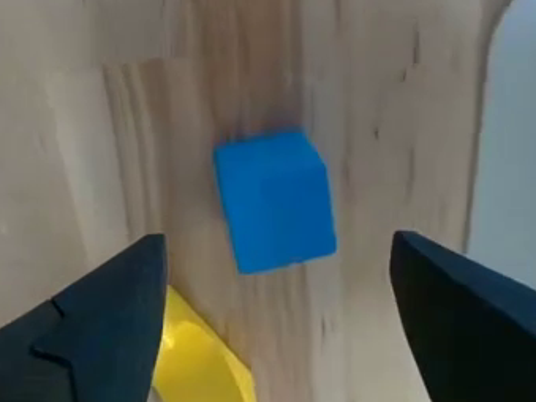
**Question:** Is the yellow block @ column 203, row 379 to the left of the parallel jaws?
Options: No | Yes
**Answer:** Yes

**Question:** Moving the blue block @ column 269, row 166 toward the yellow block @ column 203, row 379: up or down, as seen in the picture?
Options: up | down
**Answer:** down

